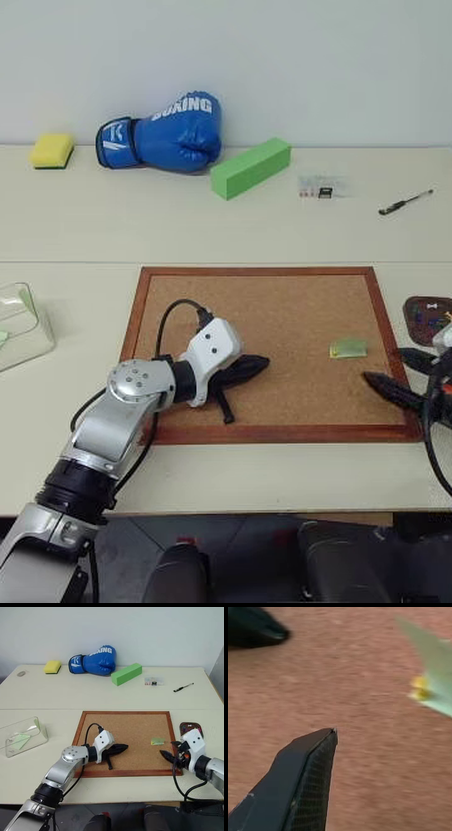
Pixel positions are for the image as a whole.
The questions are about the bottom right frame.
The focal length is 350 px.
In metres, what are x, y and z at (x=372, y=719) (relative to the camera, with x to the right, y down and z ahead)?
(0.016, 0.000, 0.177)

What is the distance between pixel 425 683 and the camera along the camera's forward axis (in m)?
0.179

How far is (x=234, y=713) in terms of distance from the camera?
0.199 metres

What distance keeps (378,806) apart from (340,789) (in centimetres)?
1.9

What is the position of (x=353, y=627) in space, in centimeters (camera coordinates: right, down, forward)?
(0.9, -5.7, 21.7)

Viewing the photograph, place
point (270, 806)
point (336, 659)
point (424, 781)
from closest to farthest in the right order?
1. point (270, 806)
2. point (424, 781)
3. point (336, 659)

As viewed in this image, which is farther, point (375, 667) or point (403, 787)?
point (375, 667)

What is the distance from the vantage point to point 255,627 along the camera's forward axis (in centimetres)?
21.2

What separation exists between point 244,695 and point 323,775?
5.02 inches

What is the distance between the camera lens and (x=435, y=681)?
17.4cm

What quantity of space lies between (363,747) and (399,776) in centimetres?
2.4

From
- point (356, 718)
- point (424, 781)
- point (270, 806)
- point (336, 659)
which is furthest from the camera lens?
point (336, 659)

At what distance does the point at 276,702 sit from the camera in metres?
0.197

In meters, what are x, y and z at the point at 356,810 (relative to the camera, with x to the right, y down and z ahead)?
(0.007, 0.040, 0.154)

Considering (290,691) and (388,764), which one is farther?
(290,691)

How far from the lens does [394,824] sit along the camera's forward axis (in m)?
0.146

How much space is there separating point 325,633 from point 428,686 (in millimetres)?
77

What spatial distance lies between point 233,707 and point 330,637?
0.228 feet

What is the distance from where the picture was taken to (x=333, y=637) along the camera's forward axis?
216 mm

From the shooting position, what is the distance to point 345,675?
0.197 meters

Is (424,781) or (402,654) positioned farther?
(402,654)

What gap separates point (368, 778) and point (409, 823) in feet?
0.090

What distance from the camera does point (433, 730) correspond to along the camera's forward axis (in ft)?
0.545
